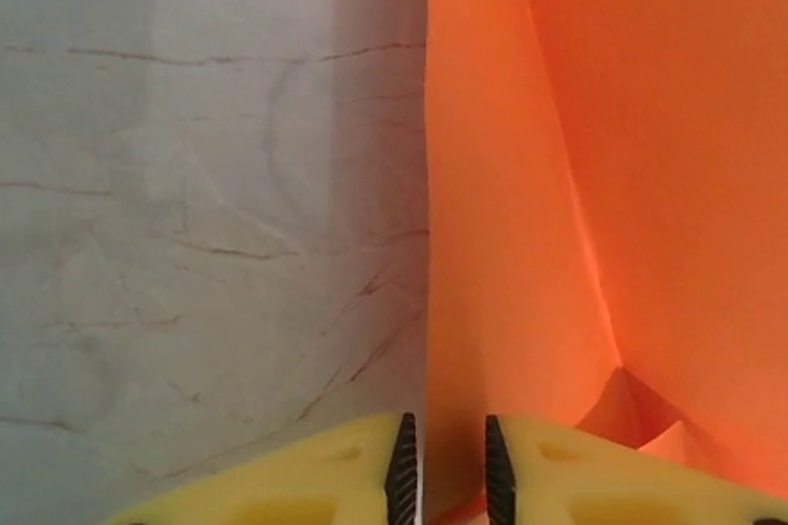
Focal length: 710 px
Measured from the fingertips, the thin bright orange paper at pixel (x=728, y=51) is sixty-five millimetres away.
